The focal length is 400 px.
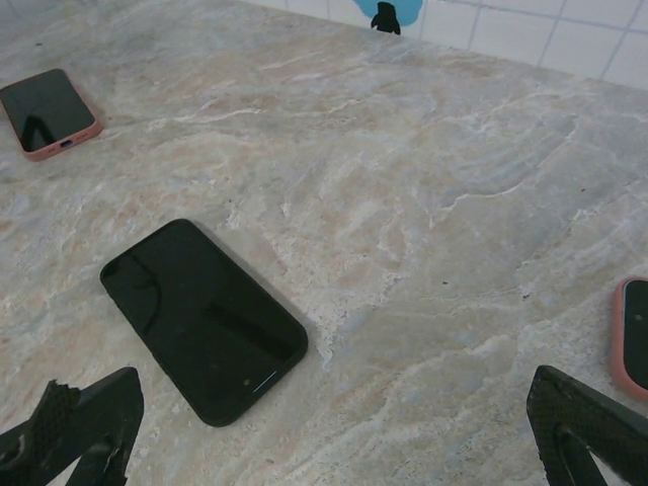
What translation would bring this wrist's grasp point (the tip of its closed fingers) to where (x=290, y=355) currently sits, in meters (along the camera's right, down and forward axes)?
(-0.024, 0.030, 0.132)

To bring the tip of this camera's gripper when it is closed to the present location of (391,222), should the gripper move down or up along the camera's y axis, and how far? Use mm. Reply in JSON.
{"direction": "up", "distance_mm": 50}

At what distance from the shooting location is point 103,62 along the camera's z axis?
484mm

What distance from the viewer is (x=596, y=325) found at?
0.758ft

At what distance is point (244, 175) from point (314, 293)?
0.435ft

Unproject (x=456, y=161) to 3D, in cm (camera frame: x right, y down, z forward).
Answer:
(10.5, -6.8, 32.5)

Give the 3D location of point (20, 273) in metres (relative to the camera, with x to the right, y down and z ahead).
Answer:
(-0.228, 0.022, 0.291)

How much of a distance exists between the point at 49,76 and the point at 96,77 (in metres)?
0.048

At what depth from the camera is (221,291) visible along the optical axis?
0.257 metres

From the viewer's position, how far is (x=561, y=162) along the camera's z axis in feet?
1.034

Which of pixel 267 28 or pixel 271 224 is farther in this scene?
pixel 267 28

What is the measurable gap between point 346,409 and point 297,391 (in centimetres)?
2.9

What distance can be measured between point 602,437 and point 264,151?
32.4 centimetres

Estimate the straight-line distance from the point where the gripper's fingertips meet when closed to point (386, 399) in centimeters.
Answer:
13.4

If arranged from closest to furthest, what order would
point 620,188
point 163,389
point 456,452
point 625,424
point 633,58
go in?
point 625,424 → point 456,452 → point 163,389 → point 620,188 → point 633,58

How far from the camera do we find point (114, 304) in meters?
0.268

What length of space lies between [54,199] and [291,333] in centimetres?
25.4

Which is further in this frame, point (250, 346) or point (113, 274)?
point (113, 274)

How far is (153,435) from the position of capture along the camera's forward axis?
214 mm

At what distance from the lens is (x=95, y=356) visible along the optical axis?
0.805 feet

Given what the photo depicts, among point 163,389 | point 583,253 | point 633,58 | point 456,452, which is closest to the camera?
point 456,452

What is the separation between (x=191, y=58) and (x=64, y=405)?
48.6 centimetres

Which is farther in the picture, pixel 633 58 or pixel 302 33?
pixel 302 33

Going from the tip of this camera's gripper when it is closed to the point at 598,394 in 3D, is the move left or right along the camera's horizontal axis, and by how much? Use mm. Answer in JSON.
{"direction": "right", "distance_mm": 50}

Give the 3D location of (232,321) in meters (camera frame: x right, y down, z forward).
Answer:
(-0.059, 0.048, 0.243)

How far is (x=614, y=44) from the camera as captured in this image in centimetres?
37.3

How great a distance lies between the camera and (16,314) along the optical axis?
269mm
